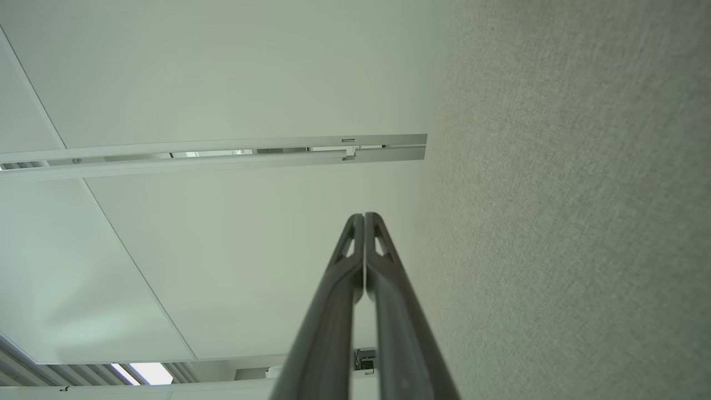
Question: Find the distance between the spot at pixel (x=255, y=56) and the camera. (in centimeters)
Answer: 63.5

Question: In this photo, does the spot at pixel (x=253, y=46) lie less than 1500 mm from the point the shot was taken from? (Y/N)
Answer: Y.

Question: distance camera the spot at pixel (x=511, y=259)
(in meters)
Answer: 0.207

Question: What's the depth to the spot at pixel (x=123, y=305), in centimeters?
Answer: 104.4

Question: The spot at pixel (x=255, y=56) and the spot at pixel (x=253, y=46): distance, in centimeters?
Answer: 2.0

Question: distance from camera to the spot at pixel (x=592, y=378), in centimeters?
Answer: 14.5

